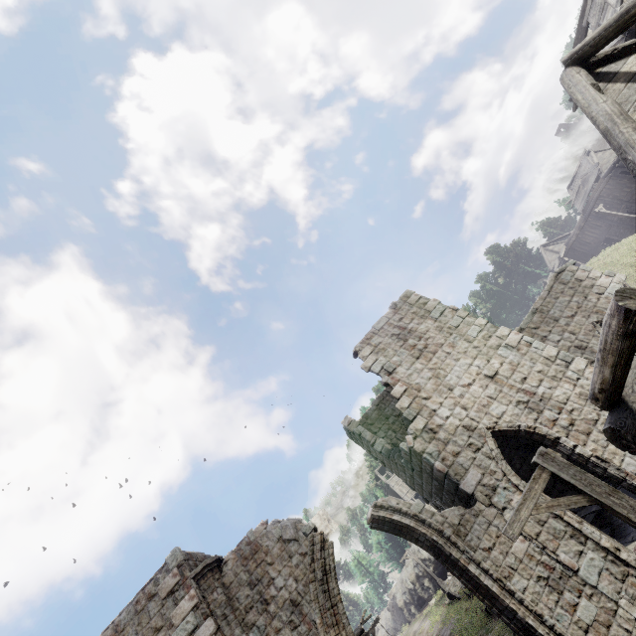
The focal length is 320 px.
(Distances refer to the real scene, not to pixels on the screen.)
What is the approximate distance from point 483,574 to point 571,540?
2.41 metres

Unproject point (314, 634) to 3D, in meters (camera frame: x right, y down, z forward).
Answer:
(-0.09, 8.09, 8.13)

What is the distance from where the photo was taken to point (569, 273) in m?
14.5

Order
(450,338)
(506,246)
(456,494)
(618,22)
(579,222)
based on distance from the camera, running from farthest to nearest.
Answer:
(506,246) → (579,222) → (450,338) → (456,494) → (618,22)

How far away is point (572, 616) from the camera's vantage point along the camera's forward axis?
7.25m

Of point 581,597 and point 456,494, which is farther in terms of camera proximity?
point 456,494

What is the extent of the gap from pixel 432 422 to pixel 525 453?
6.95 meters

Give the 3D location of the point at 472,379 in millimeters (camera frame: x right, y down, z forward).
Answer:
(5512, 2180, 11344)

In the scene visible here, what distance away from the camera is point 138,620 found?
8945 millimetres

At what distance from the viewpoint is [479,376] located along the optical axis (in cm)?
1135

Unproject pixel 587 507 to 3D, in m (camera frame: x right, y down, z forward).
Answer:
(9.85, 6.91, 11.61)

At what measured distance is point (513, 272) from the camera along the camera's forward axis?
199 ft

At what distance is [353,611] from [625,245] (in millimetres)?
87510

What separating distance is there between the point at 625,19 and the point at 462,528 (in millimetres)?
12784

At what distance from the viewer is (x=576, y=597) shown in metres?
7.42

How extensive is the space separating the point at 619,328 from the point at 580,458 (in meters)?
7.11

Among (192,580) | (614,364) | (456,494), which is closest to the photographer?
(614,364)

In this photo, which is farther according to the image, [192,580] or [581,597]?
[192,580]

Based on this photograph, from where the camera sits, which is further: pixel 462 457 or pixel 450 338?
pixel 450 338

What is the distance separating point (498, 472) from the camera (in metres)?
9.34

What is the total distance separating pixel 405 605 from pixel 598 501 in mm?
55899

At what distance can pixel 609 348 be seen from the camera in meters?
4.64

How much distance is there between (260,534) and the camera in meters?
9.91
